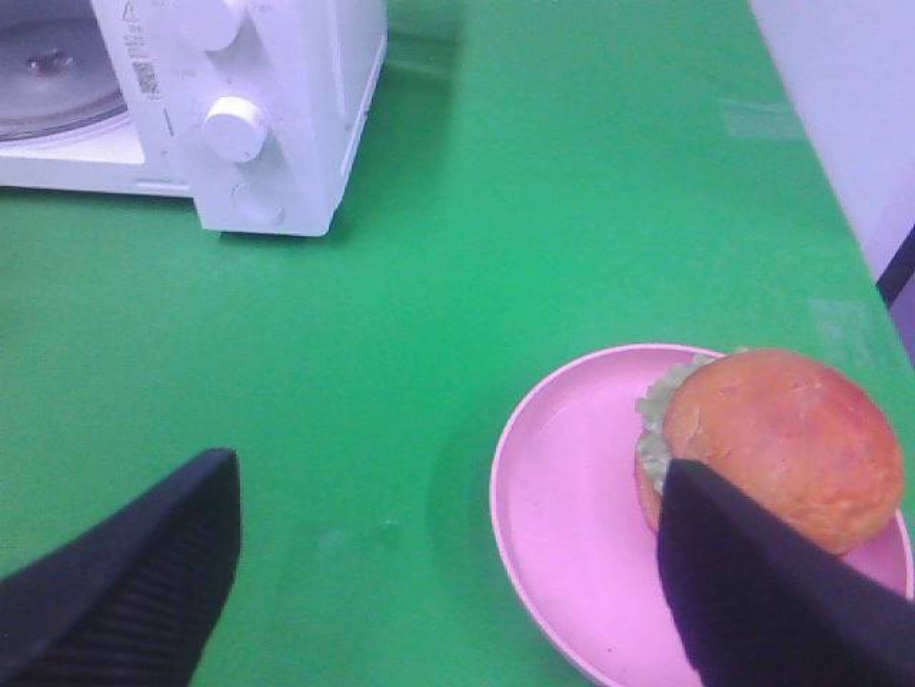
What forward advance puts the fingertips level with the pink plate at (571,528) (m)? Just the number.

0.222

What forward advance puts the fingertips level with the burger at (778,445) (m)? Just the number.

0.174

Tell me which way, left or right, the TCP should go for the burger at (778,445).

right

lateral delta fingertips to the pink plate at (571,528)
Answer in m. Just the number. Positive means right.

0.066

